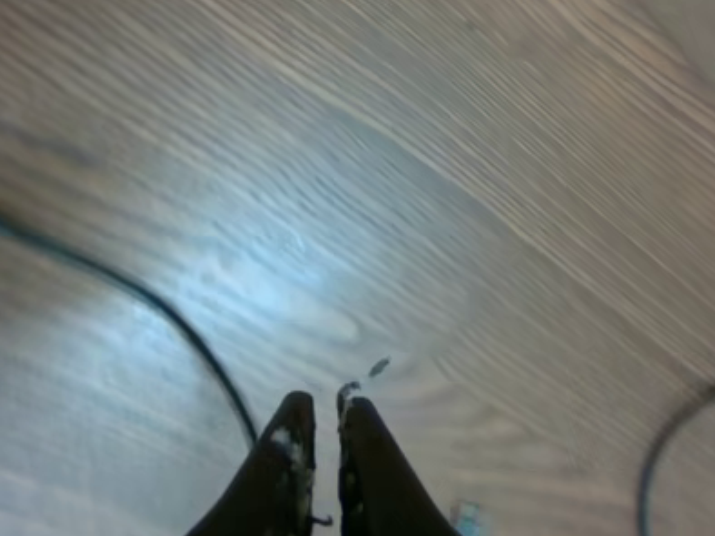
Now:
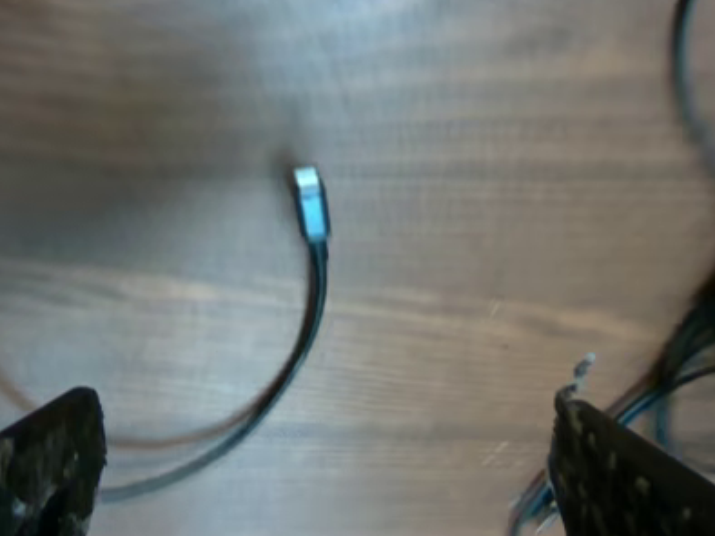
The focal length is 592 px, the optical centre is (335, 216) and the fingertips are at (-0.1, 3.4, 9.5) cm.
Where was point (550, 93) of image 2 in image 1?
[571, 504]
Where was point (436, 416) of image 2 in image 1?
out of view
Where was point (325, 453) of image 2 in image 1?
out of view
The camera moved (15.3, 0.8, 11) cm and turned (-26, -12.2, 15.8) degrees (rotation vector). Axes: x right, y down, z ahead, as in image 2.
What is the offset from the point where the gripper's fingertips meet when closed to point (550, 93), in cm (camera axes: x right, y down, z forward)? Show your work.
Match in image 1: (571, 504)
Lens distortion: small
Corrected for the turn = (571, 504) rotated by (26, 12.2, -15.8) degrees = (742, 140)
Disparity in x = 742 - 550 = 192 px
Pixels from centre = 742 - 335 = 407 px
Depth = (focal length · move right - pixels from centre · move ahead) / disparity = (592 · 15.3 - 407 · 11) / 192 = (9057.6 - 4477) / 192 = 4580.6 / 192 = 23.9 cm
Right of the camera = (x - centre x) · depth / focal length = (550 - 335) · 23.9 / 592 = 8.7 cm
Down from the camera = (y - centre y) · depth / focal length = (93 - 216) · 23.9 / 592 = -5.0 cm
From the fingertips = (right, down, depth) - fingertips = (8.7, -5.0, 23.9) - (-0.1, 3.4, 9.5) = (8.8, -8.4, 14.4) cm
Is that point where the fingertips would close? no
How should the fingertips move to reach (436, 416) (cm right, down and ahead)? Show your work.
Match in image 1: out of view, so can't triangulate
Depth ≈ 29.0 cm
Right of the camera = (x - centre x) · depth / focal length = (436 - 335) · 29.0 / 592 = 4.9 cm
Down from the camera = (y - centre y) · depth / focal length = (416 - 216) · 29.0 / 592 = 9.8 cm
From the fingertips = (right, down, depth) - fingertips = (4.9, 9.8, 29.0) - (-0.1, 3.4, 9.5) = (5.0, 6.4, 19.5) cm
Is that point where the fingertips would close? no
